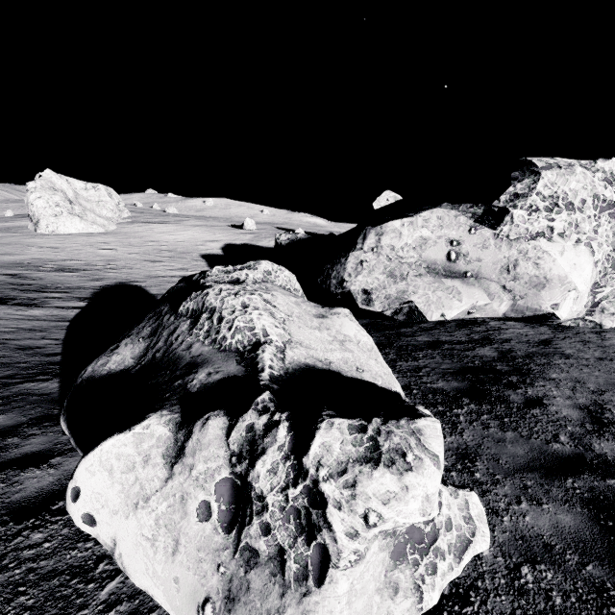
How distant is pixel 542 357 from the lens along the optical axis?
10086 millimetres

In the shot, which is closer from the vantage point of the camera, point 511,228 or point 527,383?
point 527,383

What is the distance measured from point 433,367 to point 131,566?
8.27 metres

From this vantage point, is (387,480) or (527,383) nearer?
(387,480)

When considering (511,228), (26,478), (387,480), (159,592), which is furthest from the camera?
(511,228)

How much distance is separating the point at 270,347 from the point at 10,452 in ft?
13.3

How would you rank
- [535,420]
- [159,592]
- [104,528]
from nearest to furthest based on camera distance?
[159,592]
[104,528]
[535,420]

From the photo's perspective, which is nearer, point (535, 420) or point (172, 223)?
point (535, 420)

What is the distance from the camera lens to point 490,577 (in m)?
2.94

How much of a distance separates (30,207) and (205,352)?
4661 centimetres

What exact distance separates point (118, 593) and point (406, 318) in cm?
1280

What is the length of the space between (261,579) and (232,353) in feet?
7.14

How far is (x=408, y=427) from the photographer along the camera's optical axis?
2.09 m

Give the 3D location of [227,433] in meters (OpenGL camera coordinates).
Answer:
(-0.63, -1.00, -2.42)

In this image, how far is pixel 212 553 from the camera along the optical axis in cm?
227

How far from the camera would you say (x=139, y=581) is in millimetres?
2389

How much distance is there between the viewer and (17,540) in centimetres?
299

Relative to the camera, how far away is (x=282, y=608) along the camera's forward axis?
1.91 meters

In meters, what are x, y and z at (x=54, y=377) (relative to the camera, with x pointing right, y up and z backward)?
(-5.83, -1.61, -7.09)

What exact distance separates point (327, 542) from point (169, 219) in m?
56.7

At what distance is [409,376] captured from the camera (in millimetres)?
8211

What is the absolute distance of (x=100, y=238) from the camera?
35656 millimetres

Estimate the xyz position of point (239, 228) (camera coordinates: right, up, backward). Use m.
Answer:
(-10.52, 12.31, -47.75)
